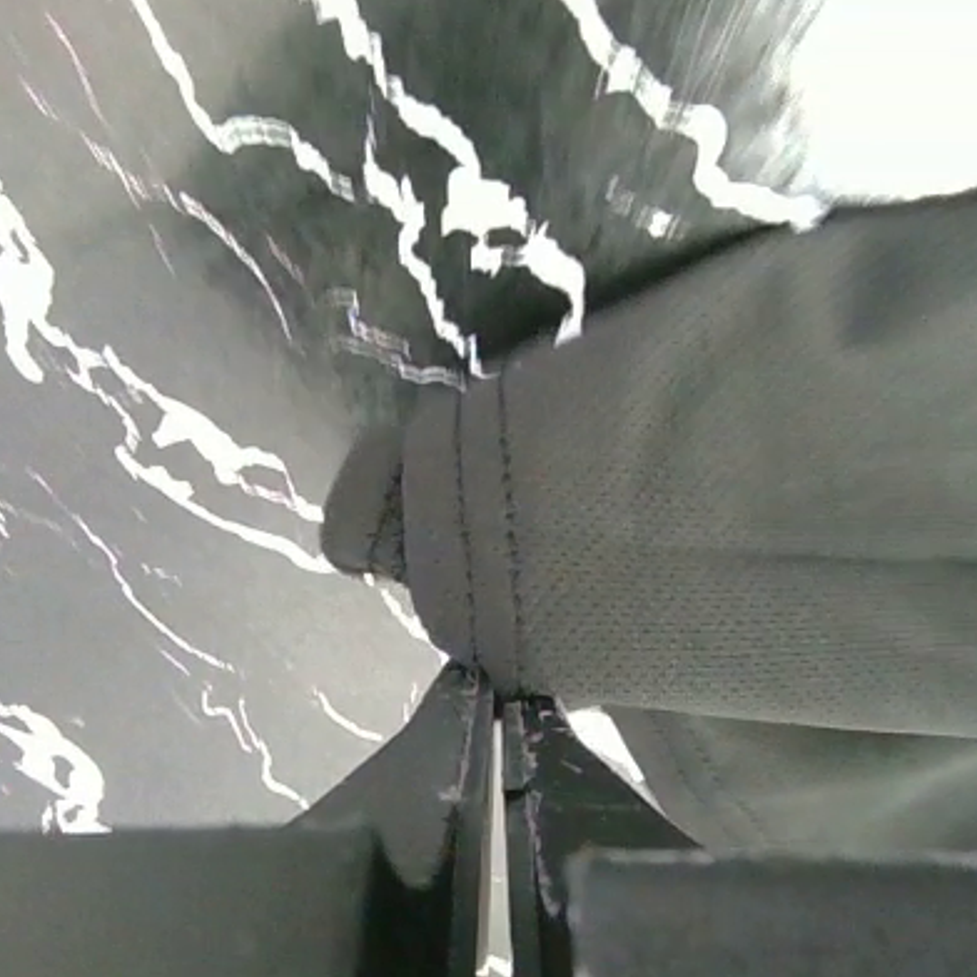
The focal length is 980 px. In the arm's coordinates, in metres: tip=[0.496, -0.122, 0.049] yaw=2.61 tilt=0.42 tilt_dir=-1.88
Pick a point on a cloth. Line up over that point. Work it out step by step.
Cloth: pixel (905, 512)
Spot straight below the gripper: (523, 567)
Error right in the picture ≈ 0.061 m
Error up in the picture ≈ 0.022 m
Picture right, in the arm's axes = (cos(yaw), sin(yaw)) = (cos(2.61), sin(2.61)) = (-0.862, 0.507)
Picture up, in the arm's axes = (-sin(yaw), cos(yaw)) = (-0.507, -0.862)
Move = error right * picture right + error up * picture up = 0.061 * (-0.862, 0.507) + 0.022 * (-0.507, -0.862) = (-0.064, 0.012) m
Goal = tip + move = (0.496, -0.122) + (-0.064, 0.012) = (0.432, -0.110) m
Length of the move = sqrt((-0.064)^2 + 0.012^2) = 0.065 m
Already lined up (within 0.02 m)? 0.065 >= 0.02, so no
